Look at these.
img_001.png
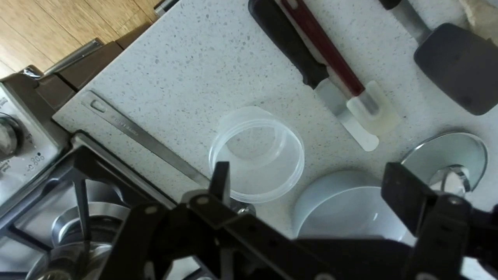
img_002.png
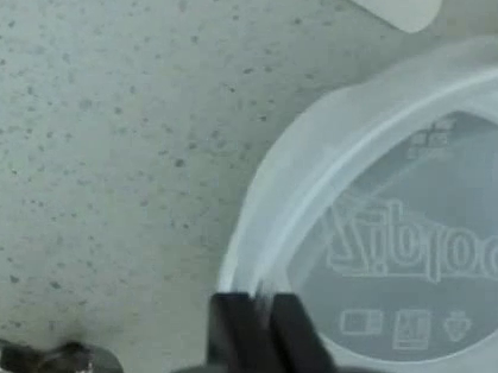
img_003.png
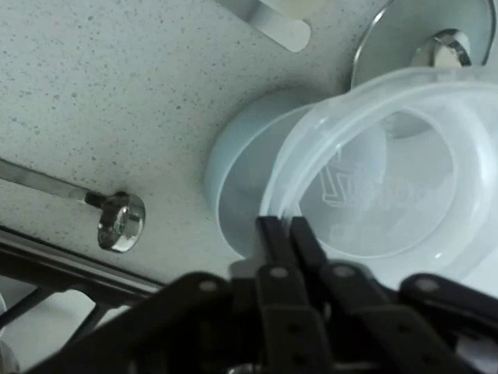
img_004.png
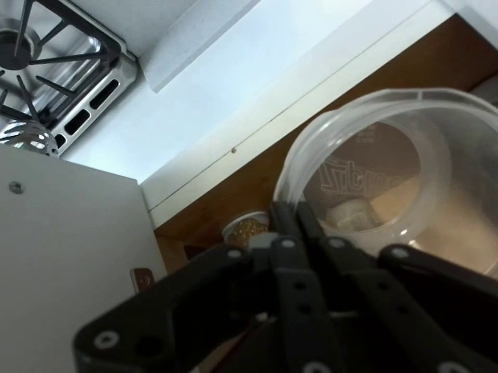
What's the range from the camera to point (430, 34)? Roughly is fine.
27 centimetres
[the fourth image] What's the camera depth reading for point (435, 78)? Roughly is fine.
33 centimetres
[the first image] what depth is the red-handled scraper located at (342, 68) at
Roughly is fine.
36 centimetres
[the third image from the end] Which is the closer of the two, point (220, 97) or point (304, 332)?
Point (304, 332)
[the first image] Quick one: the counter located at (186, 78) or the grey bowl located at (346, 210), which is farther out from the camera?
The grey bowl
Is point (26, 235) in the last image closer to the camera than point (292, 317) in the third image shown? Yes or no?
No
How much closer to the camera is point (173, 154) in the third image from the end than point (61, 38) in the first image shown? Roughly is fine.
69 centimetres
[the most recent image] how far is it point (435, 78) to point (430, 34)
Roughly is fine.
6 centimetres
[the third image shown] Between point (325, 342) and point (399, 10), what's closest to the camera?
Point (325, 342)
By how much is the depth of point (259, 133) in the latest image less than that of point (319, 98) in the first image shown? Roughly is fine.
8 centimetres
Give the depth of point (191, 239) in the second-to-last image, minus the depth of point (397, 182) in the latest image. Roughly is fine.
30 centimetres
